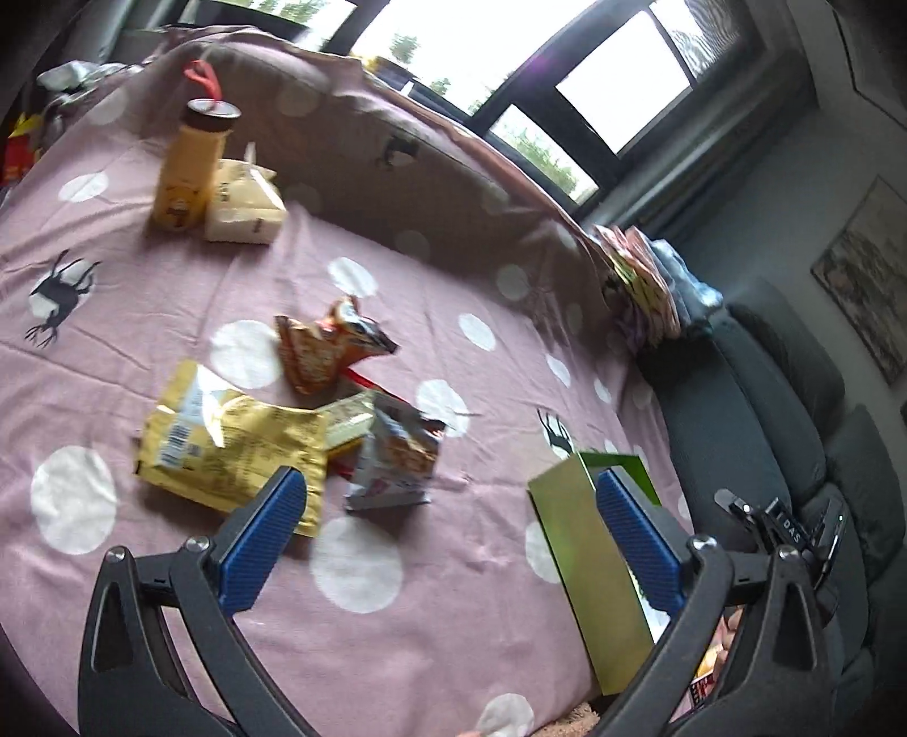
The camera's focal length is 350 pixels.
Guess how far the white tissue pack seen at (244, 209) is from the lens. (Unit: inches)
About 11.1 in
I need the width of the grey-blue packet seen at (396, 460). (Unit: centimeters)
About 5.5 cm
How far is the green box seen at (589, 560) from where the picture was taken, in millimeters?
About 278 mm
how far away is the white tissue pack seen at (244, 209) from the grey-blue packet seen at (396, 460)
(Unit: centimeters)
About 29.3 cm
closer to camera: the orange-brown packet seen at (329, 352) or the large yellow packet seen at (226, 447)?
The large yellow packet
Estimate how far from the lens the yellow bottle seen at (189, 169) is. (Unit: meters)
About 0.218 m
